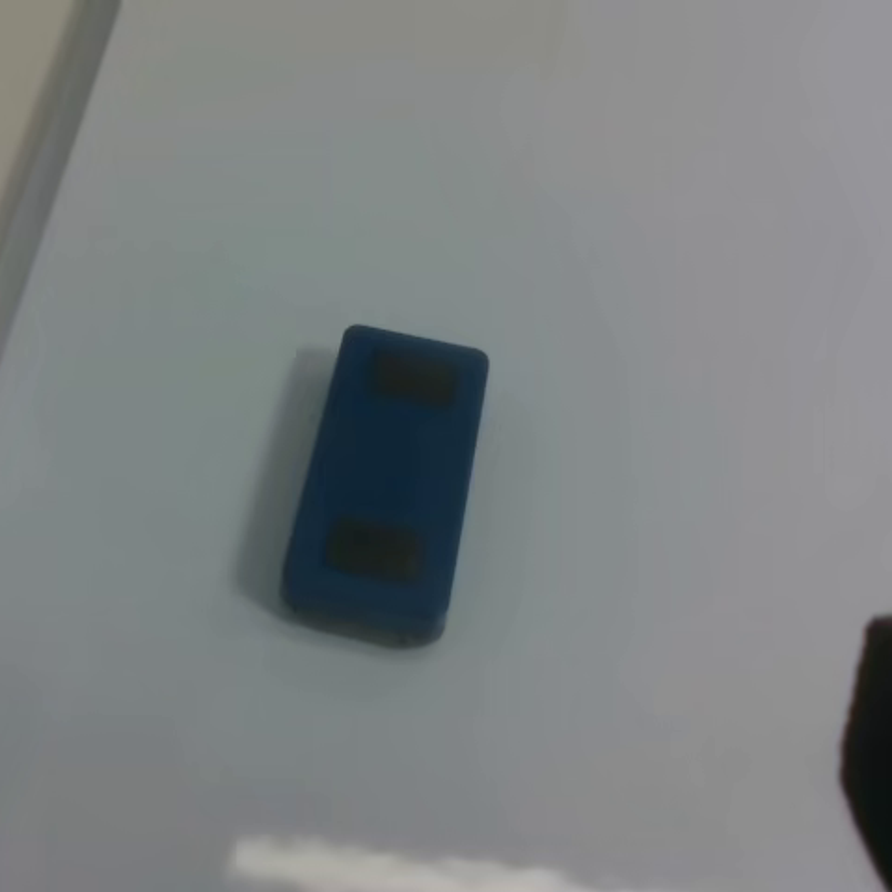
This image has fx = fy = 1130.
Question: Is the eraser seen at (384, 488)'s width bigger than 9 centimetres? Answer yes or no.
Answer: no

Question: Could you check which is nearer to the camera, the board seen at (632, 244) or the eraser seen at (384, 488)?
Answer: eraser

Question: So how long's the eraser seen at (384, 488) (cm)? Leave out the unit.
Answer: 11.1

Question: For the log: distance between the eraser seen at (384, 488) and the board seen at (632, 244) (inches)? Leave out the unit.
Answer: 6.5

